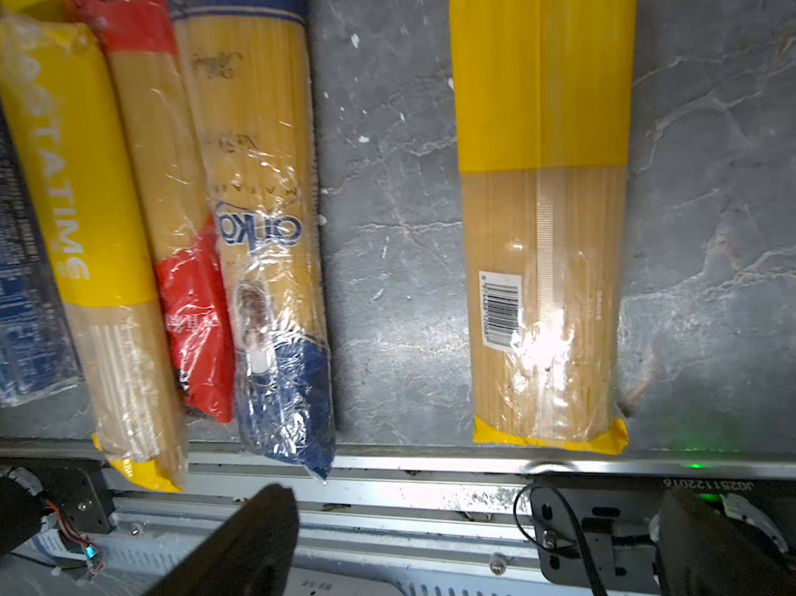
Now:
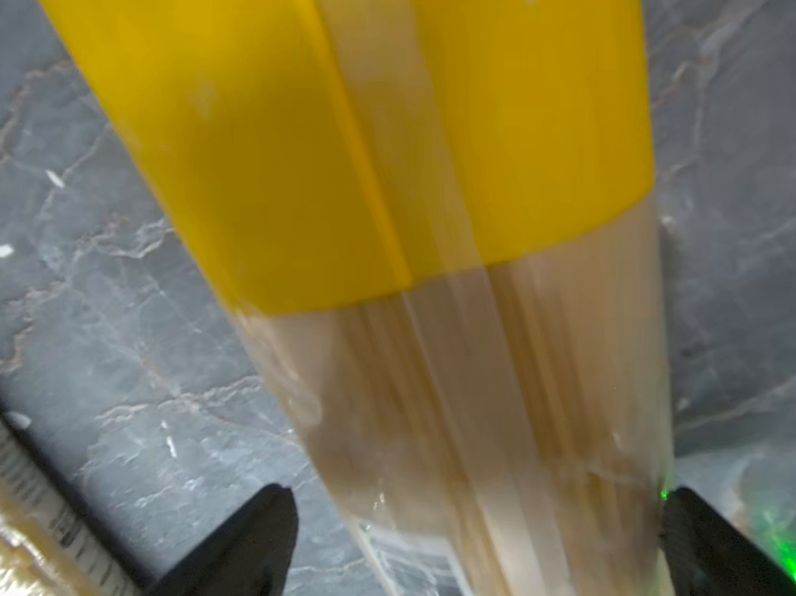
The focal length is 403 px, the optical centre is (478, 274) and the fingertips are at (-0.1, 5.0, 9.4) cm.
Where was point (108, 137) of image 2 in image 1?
[430, 107]
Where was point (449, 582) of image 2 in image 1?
[513, 301]
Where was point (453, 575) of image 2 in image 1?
[516, 297]
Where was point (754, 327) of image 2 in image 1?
[667, 249]
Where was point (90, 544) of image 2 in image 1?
[321, 295]
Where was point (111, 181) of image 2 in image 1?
[423, 123]
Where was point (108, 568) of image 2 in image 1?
[322, 312]
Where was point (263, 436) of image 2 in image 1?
[430, 256]
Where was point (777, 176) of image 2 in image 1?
[681, 182]
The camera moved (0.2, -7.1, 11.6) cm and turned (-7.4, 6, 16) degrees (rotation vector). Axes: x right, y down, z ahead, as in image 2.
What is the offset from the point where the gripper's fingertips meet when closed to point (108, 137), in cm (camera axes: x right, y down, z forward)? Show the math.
Match in image 1: (430, 107)
Lens distortion: small
Without the rotation = (430, 107) rotated by (7.4, -6, -16) degrees = (326, 66)
Parallax in x = 326 - 108 = 218 px
Pixels from centre = 326 - 478 = -152 px
Depth = (focal length * move right - pixels from centre * move ahead) / parallax = (403 * 0.2 - (-152) * 11.6) / 218 = (80.6 - (-1763.2)) / 218 = 1843.8 / 218 = 8.5 cm
Right of the camera ~ -7.9 cm
Down from the camera ~ -2.7 cm
From the fingertips = (right, down, depth) - fingertips = (-7.9, -2.7, 8.5) - (-0.1, 5.0, 9.4) = (-7.8, -7.7, -0.9) cm
Is that point where the fingertips would close? no
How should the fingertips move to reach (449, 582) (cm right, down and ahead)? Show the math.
Match in image 1: (513, 301)
Lens distortion: small
Without the rotation = (513, 301) rotated by (7.4, -6, -16) degrees = (470, 245)
Parallax in y = 245 - 582 = -337 px
Pixels from centre = 245 - 274 = -29 px
Depth = (focal length * move down - pixels from centre * move ahead) / parallax = (403 * (-7.1) - (-29) * 11.6) / (-337) = (-2861.3 - (-336.4)) / (-337) = -2524.9 / (-337) = 7.5 cm
Right of the camera ~ -0.5 cm
Down from the camera ~ 5.4 cm
From the fingertips = (right, down, depth) - fingertips = (-0.5, 5.4, 7.5) - (-0.1, 5.0, 9.4) = (-0.4, 0.4, -1.9) cm
Is that point where the fingertips would close? yes
